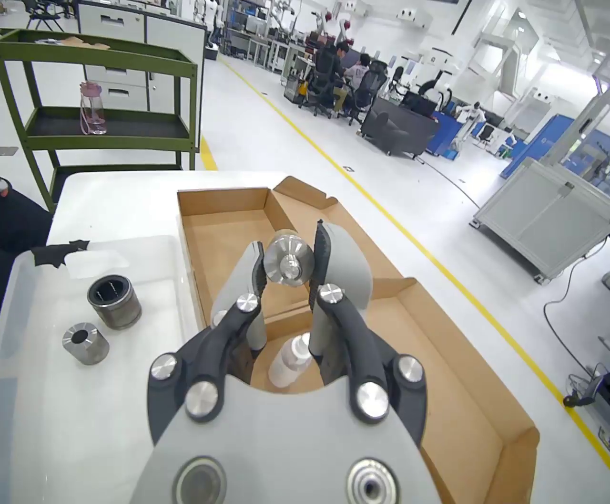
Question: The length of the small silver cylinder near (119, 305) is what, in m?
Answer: 0.080

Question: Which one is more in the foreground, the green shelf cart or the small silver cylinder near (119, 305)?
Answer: small silver cylinder

